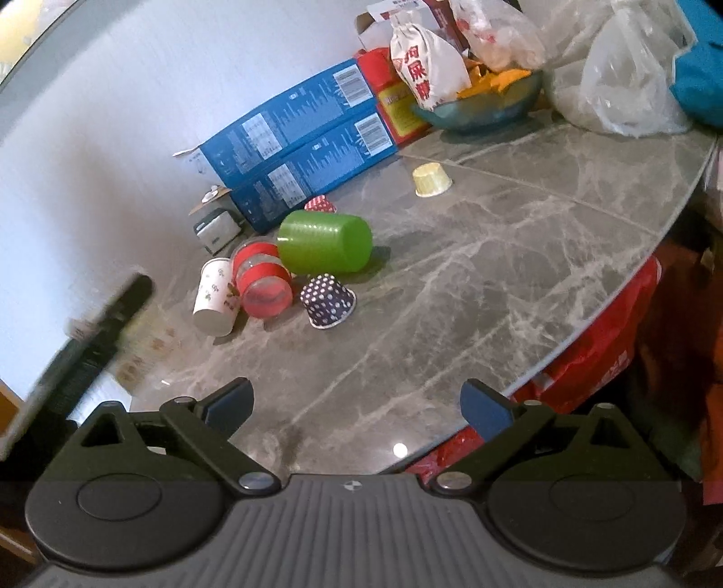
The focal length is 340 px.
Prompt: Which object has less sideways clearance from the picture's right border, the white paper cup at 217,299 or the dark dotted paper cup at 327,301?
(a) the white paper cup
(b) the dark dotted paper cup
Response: b

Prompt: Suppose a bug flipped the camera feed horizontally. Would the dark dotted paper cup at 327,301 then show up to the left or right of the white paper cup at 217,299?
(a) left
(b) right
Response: a

